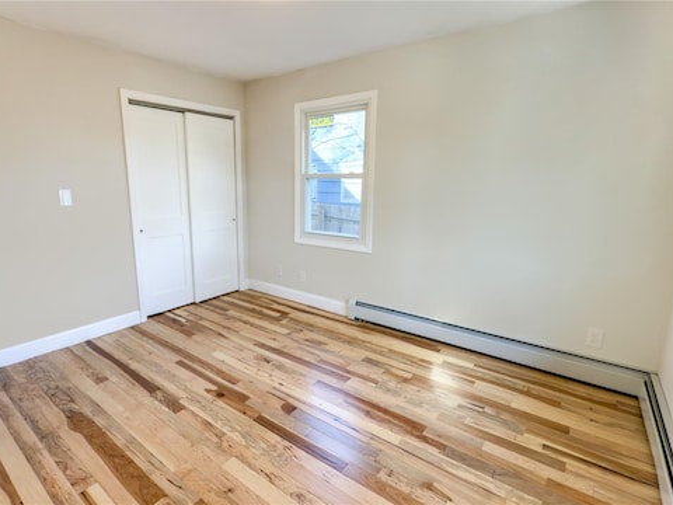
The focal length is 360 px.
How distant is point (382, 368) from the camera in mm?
2673

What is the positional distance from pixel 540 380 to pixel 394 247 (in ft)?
4.70

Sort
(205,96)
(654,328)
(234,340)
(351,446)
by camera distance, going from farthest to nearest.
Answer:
(205,96) → (234,340) → (654,328) → (351,446)

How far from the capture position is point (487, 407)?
2.26 metres

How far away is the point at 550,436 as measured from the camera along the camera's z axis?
2035 mm

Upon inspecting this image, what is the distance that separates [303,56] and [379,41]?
2.29 feet

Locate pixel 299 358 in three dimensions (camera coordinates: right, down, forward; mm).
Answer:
(-299, 813, 2756)

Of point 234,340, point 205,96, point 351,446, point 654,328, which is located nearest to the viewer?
point 351,446

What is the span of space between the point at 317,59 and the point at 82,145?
213cm

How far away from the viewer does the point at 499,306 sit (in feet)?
9.42

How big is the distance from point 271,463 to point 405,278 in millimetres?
1952

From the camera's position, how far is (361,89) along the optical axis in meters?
3.22

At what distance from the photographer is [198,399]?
218cm

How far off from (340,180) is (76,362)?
270 cm

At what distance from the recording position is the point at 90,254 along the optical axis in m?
2.86

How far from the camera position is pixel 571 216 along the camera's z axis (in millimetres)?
2533

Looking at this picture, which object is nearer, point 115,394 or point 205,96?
point 115,394

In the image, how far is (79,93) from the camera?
2641 mm

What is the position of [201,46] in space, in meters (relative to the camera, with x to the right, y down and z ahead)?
(-1.12, -1.68, 2.86)

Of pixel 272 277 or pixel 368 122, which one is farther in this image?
pixel 272 277

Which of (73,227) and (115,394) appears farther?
(73,227)

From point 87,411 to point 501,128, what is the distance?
326cm

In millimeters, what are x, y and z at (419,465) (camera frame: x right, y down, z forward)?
(392, 1027, 1790)
